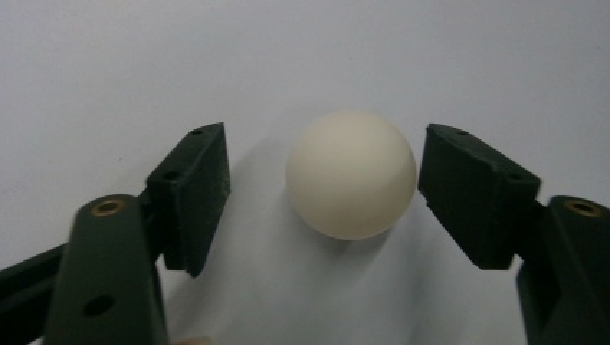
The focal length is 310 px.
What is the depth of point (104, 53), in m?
0.127
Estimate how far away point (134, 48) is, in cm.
13.0
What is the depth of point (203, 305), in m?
0.096
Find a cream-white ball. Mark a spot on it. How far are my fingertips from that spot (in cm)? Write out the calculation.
Where the fingertips would meet: pixel (318, 158), depth ≈ 10.8 cm
Cream-white ball: pixel (351, 174), depth ≈ 8.1 cm
Ahead = object depth - fingertip depth = 8.1 - 10.8 = -2.7 cm
Right of the fingertips ≈ 0.8 cm
Down from the fingertips ≈ 0.5 cm
Straight-line distance = √(ahead² + right² + down²) = √((-2.7)² + 0.8² + 0.5²) = 2.9 cm
